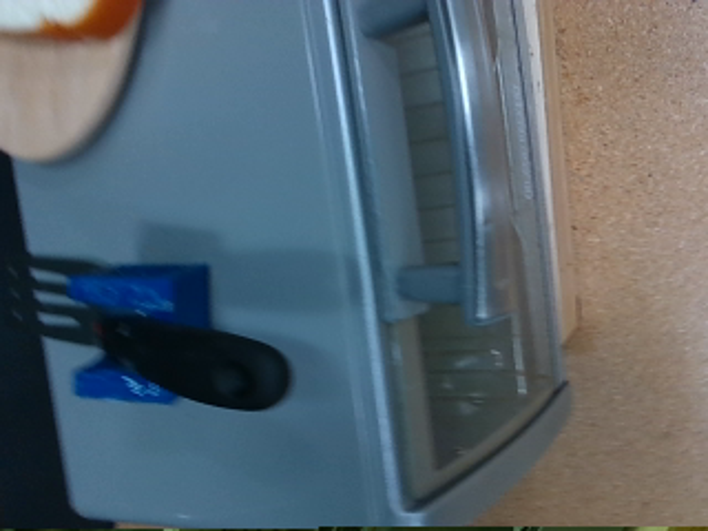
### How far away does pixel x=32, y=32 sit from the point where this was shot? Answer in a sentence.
The camera is 0.279 metres from pixel x=32, y=32.

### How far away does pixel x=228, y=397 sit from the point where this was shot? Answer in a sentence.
The camera is 0.213 metres from pixel x=228, y=397.

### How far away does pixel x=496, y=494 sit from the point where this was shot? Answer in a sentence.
The camera is 0.308 metres from pixel x=496, y=494.

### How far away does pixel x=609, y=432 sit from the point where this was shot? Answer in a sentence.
The camera is 0.471 metres from pixel x=609, y=432.

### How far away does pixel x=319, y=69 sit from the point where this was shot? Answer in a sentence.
The camera is 0.257 metres from pixel x=319, y=69.

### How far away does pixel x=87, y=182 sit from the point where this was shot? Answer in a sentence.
The camera is 0.313 metres from pixel x=87, y=182.

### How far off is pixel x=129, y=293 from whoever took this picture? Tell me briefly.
Looks like 0.254 metres.

